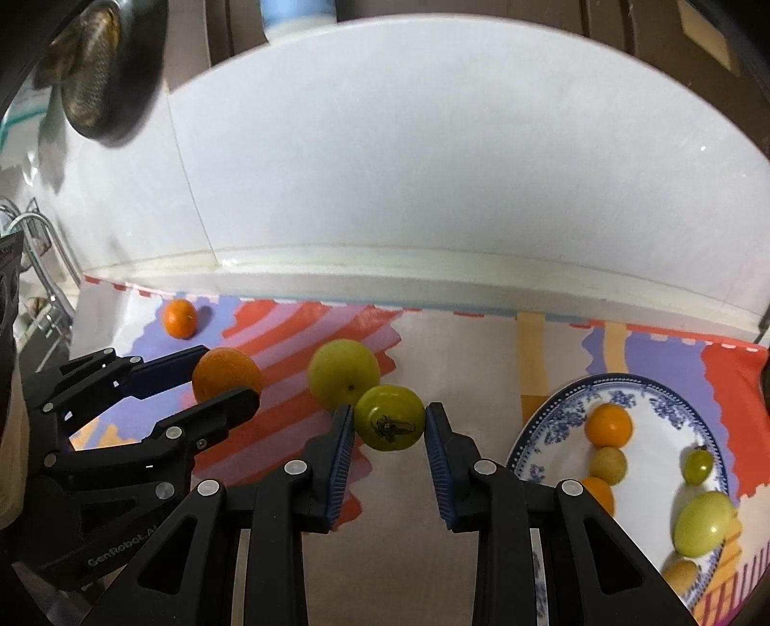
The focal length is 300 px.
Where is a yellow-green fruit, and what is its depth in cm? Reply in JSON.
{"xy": [343, 372], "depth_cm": 17.5}
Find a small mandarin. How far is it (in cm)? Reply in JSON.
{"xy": [179, 317], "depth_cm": 24.7}
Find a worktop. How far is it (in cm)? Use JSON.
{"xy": [462, 356], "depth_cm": 22.4}
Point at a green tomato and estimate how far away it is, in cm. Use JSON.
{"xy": [389, 417], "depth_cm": 10.6}
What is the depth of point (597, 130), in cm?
12.8
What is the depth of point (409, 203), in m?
0.208
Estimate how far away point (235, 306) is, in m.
0.289
